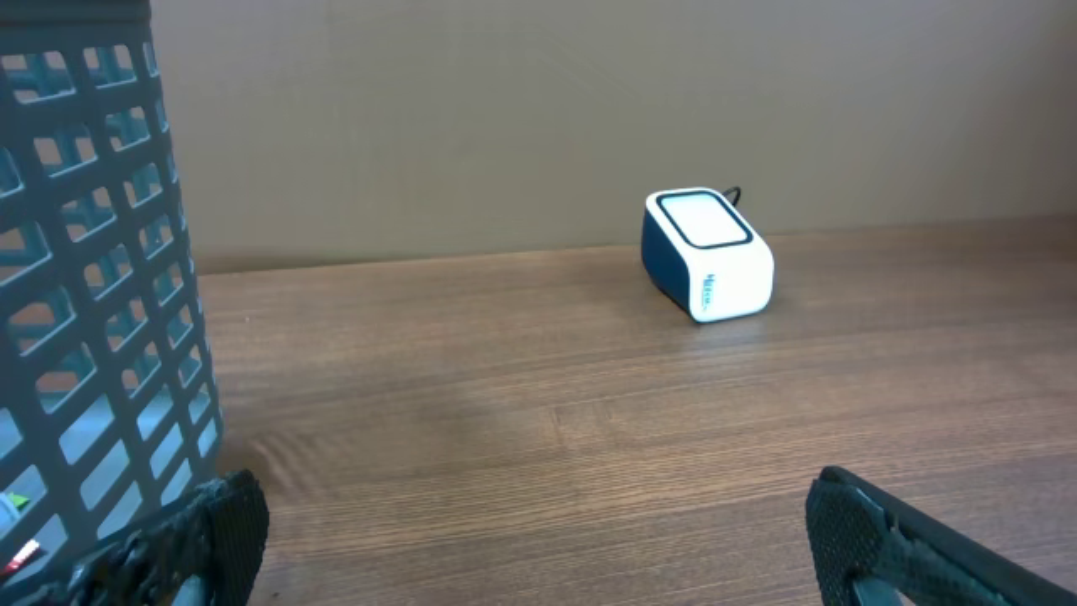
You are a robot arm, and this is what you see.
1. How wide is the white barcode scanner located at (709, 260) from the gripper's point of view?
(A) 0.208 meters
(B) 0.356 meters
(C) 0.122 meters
C
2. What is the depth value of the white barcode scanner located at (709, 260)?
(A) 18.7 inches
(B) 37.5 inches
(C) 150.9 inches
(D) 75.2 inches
A
